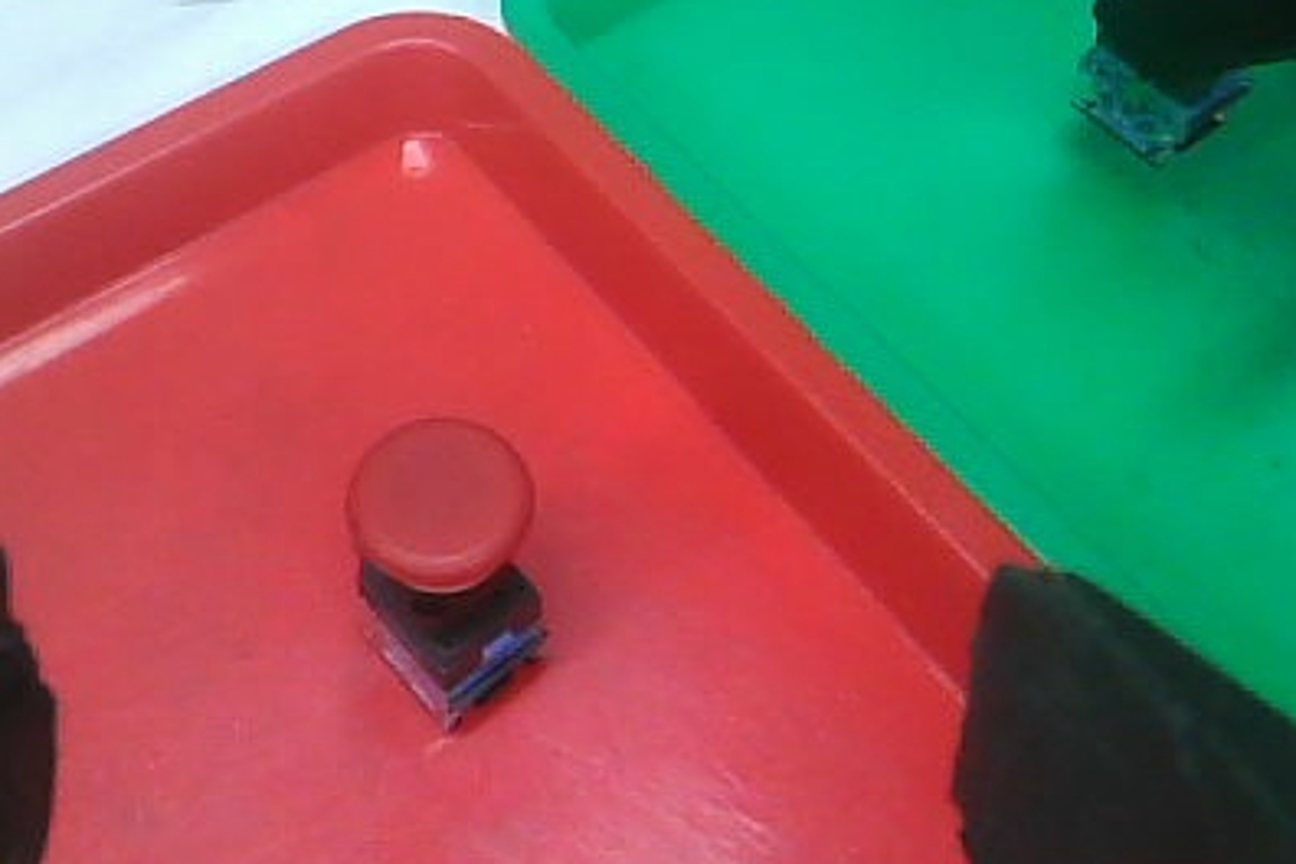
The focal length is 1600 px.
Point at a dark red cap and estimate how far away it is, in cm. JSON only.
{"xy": [443, 492], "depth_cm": 31.8}
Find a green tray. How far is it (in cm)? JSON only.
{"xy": [1251, 378], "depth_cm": 42.5}
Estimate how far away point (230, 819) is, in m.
0.359
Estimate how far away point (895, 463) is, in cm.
37.7
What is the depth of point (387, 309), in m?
0.444
